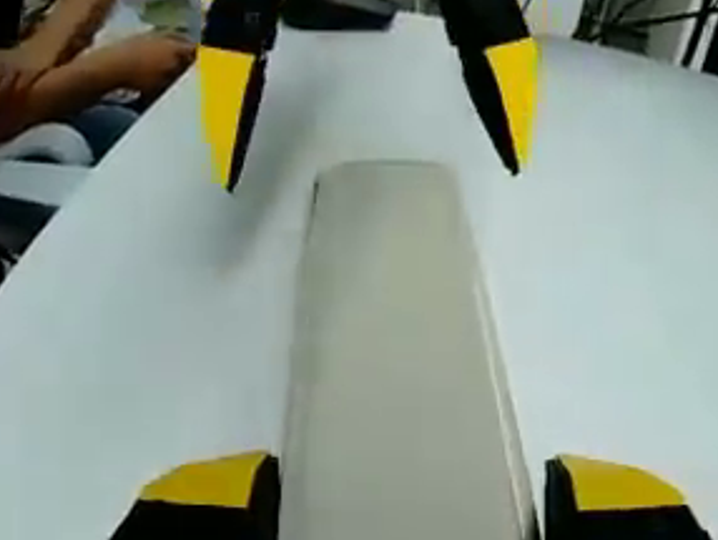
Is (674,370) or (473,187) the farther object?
(473,187)

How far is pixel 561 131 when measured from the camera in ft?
1.007

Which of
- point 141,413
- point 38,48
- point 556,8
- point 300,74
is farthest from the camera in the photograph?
point 556,8

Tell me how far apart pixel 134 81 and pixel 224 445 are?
55.4 centimetres

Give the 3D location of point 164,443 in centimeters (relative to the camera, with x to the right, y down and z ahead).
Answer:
(-6.5, 5.8, 16.2)

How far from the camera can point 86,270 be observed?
0.213 metres

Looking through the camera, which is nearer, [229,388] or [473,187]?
[229,388]

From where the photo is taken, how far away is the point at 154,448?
0.525 feet

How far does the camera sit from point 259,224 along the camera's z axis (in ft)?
0.776

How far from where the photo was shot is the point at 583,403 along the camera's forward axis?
0.579 ft

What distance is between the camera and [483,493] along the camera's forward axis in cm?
10.9

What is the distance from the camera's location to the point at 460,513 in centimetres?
10.6

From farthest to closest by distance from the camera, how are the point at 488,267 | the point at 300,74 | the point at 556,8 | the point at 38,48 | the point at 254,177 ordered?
1. the point at 556,8
2. the point at 38,48
3. the point at 300,74
4. the point at 254,177
5. the point at 488,267

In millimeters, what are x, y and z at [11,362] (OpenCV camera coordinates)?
(-139, 40, 177)

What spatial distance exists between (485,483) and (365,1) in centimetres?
39.5

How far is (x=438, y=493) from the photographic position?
0.363 feet

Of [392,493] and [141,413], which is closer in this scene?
[392,493]

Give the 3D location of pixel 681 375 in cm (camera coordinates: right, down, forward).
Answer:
(12.8, 4.6, 18.2)

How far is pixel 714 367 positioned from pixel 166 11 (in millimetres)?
1002

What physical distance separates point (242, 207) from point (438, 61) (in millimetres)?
209

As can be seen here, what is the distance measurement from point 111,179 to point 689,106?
0.420m

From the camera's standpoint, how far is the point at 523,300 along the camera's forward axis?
0.690 ft

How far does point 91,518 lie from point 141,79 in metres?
0.566
